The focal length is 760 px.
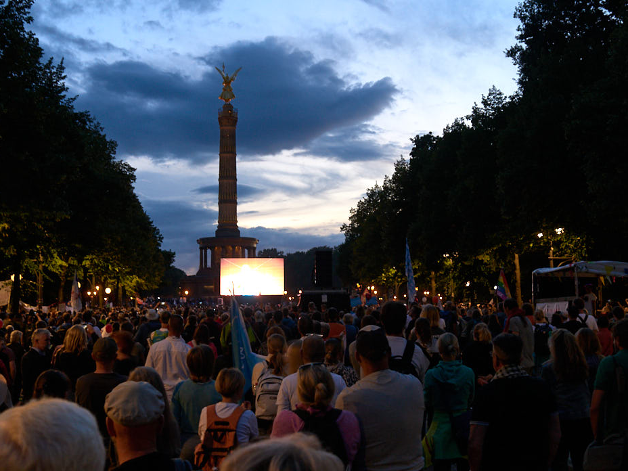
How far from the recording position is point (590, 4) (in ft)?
122

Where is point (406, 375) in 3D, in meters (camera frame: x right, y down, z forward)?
(0.62, 0.93, 5.09)

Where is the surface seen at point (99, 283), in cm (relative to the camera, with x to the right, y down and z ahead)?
(-2002, 451, 6989)

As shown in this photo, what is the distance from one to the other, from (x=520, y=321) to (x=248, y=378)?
466 cm

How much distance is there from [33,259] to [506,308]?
28547 millimetres

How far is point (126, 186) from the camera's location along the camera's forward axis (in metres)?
37.1

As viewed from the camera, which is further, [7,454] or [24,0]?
[24,0]

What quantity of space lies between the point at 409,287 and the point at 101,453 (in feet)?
70.5

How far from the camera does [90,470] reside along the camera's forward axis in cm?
215

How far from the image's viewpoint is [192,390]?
618 centimetres

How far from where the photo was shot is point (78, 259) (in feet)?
127

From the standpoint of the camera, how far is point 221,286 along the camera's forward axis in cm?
4585

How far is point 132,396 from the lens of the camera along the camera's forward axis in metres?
3.62

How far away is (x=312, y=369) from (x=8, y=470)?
287cm

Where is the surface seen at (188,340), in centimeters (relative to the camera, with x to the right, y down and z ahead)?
(-231, 194, 1389)

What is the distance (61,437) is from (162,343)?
6611 millimetres

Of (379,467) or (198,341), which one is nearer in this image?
(379,467)

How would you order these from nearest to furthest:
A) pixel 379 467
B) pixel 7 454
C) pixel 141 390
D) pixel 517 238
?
1. pixel 7 454
2. pixel 141 390
3. pixel 379 467
4. pixel 517 238

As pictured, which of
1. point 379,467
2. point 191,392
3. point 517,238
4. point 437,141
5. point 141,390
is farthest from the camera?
point 437,141

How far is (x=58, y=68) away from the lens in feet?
103

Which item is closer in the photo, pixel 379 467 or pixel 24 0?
pixel 379 467

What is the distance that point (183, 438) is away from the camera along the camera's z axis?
20.5 feet

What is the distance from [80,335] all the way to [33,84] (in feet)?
73.5
